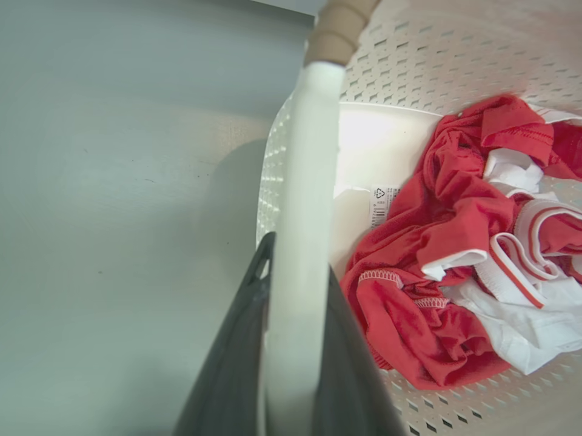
Find the distance between the point at x=493, y=306 and the camera.
A: 37cm B: 17cm
Answer:
B
Estimate how far the point at x=502, y=129 lies from the point at x=532, y=258 in the physical scene.
A: 8cm B: 5cm C: 26cm D: 15cm
Answer:
A
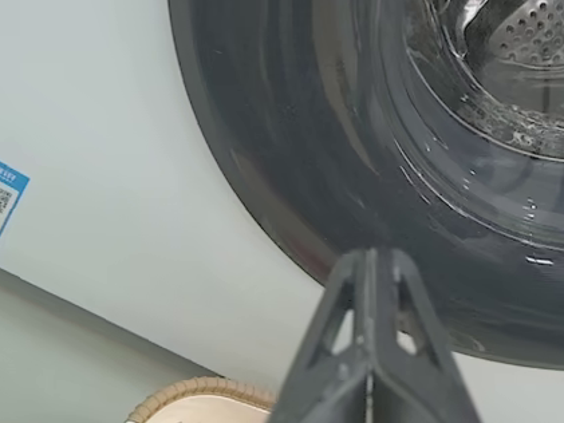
Find the distance between the point at x=236, y=229 and the camera.
A: 48cm B: 18cm C: 30cm
Answer:
A
Estimate how far the point at x=273, y=28 lies from the point at x=253, y=331 in the physical scene.
A: 60cm B: 28cm
Answer:
B
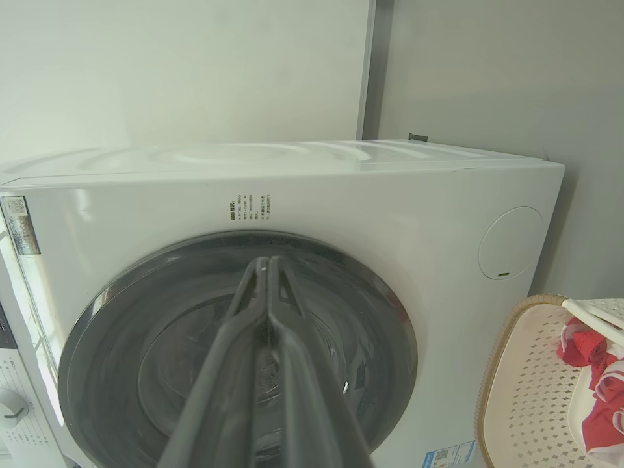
Find the distance between the point at x=555, y=117 and the camera.
A: 76cm B: 52cm
Answer:
B
Estimate how far the point at x=401, y=376 lies from the point at x=182, y=280 in the physical scene.
A: 35cm B: 55cm C: 22cm D: 14cm
Answer:
A
